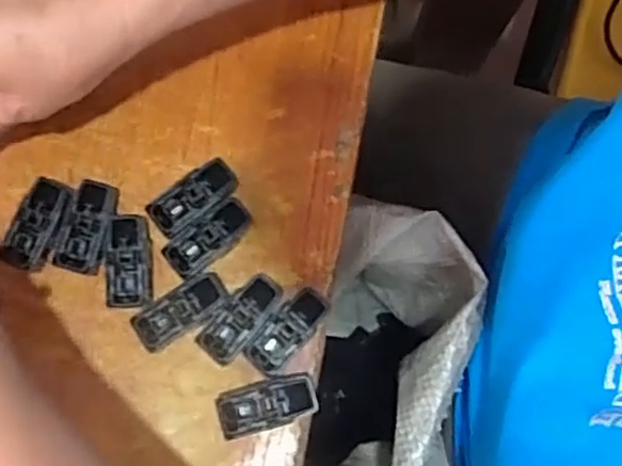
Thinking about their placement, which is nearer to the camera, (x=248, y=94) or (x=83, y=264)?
(x=83, y=264)

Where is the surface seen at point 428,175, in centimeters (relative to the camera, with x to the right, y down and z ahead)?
(8.0, -3.9, 50.1)

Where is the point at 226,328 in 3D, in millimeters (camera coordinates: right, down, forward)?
(-44, 50, 378)

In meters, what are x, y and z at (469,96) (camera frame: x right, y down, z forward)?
(0.124, -0.107, 0.575)

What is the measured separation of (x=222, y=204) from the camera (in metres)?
0.39

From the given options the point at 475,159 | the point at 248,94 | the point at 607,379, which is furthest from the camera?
the point at 475,159

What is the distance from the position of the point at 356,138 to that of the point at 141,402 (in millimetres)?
189

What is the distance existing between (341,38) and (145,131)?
0.420ft

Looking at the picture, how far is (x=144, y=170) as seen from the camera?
407 mm

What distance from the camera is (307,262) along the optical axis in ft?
1.32

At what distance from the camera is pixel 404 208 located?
47.3cm

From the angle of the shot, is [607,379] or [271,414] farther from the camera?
[271,414]

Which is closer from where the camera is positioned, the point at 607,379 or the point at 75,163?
the point at 607,379

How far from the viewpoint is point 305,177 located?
41.3 cm

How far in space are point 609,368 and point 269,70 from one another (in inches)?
9.42

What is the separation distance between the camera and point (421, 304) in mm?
547

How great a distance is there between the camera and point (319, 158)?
1.360ft

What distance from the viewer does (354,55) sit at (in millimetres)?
428

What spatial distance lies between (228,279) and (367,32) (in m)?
0.17

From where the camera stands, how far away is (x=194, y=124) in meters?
0.41

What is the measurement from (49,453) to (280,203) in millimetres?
188

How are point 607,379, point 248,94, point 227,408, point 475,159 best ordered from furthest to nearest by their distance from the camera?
1. point 475,159
2. point 248,94
3. point 227,408
4. point 607,379

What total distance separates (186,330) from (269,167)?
104 millimetres
